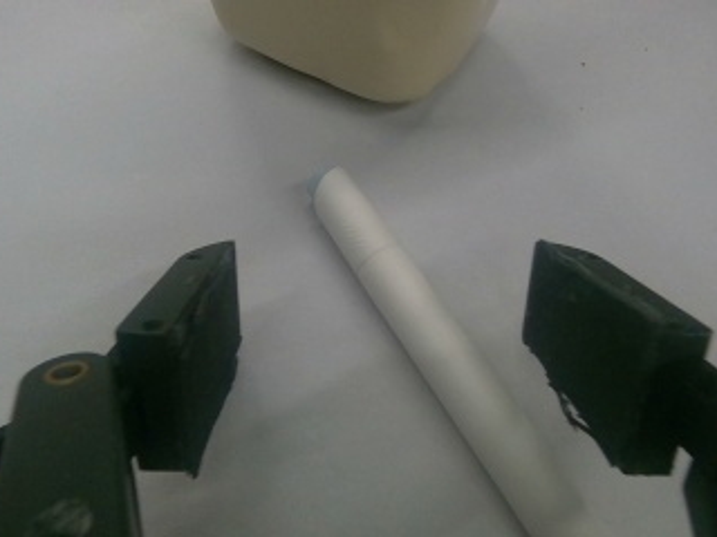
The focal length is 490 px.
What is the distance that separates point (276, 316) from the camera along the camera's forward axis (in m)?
0.114

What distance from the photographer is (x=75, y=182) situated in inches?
4.98

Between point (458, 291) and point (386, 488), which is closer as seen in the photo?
point (386, 488)

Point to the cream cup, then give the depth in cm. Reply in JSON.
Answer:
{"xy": [364, 43], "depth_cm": 12.9}

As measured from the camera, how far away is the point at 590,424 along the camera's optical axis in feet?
0.260

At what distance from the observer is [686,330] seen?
6.6 centimetres

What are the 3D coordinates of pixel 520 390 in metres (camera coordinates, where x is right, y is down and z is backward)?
(0.037, 0.028, -0.112)

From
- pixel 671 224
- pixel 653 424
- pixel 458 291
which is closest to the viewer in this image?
pixel 653 424

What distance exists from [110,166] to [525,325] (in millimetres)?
115

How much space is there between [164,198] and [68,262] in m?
0.029

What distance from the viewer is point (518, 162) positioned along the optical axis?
15.0cm

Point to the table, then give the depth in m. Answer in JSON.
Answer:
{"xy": [28, 168], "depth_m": 0.127}

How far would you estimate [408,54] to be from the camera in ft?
0.422

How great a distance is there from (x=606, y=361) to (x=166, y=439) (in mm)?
66

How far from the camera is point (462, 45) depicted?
0.141 meters

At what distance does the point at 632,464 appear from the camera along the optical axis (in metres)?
0.072

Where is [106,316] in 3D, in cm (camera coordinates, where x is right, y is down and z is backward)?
(-5.8, 1.1, -10.8)

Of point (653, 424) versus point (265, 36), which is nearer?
point (653, 424)

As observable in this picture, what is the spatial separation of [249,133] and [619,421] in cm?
11.7
